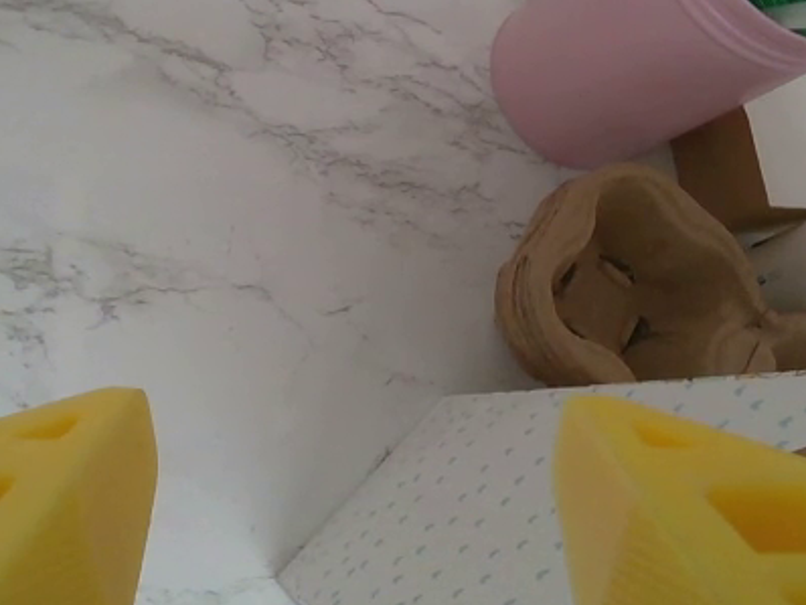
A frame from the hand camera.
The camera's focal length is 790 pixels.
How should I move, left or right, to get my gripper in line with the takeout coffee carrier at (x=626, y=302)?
I'd say right.

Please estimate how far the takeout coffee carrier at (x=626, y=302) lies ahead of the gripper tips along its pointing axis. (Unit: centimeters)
23.9 cm more.

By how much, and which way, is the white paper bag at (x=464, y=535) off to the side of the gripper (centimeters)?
It's 3.3 cm to the right.

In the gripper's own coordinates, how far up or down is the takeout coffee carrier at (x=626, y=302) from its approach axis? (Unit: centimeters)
Go 16.1 cm down.

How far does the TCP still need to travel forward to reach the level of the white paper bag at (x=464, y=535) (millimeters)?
91 mm along the approach axis.

